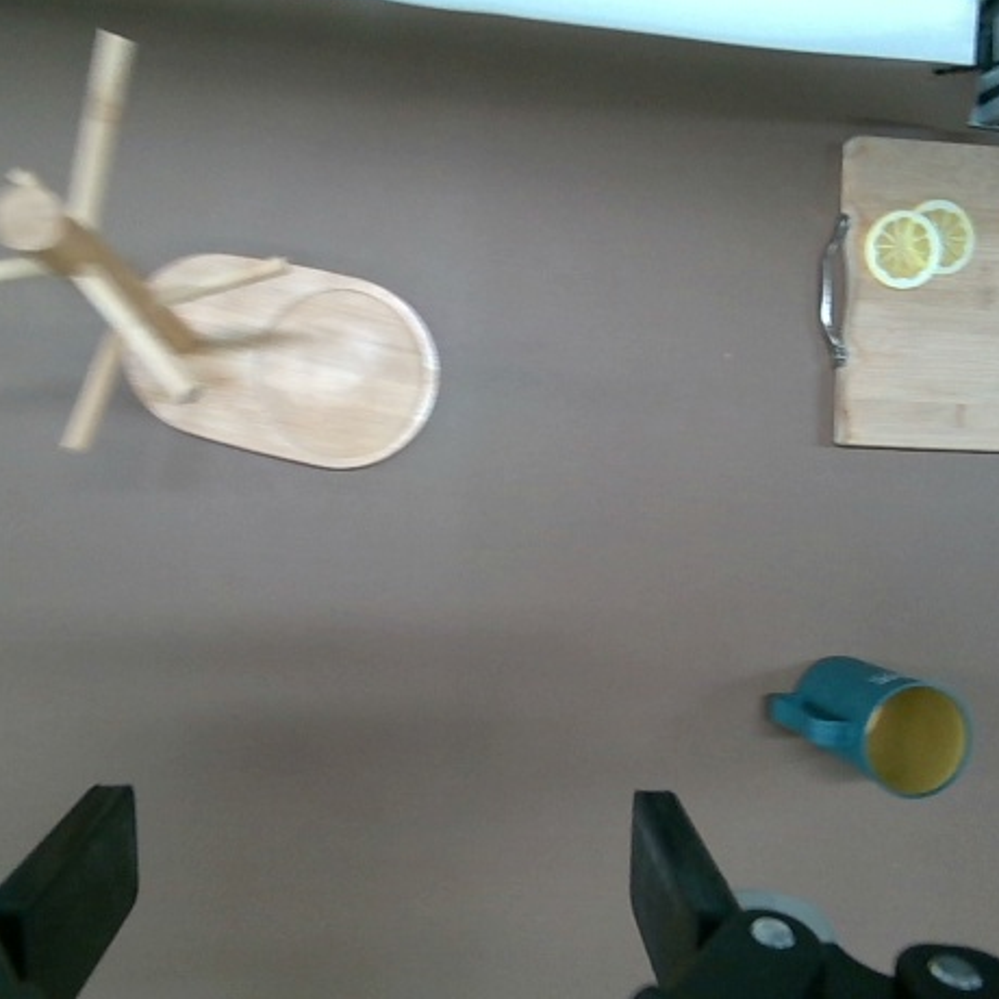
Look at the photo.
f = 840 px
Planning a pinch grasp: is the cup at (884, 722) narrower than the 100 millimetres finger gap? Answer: Yes.
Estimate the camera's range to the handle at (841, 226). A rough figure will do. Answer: 644 millimetres.
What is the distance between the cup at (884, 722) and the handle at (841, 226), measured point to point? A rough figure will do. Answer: 378 millimetres.
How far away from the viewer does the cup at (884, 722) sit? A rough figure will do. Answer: 627 millimetres.
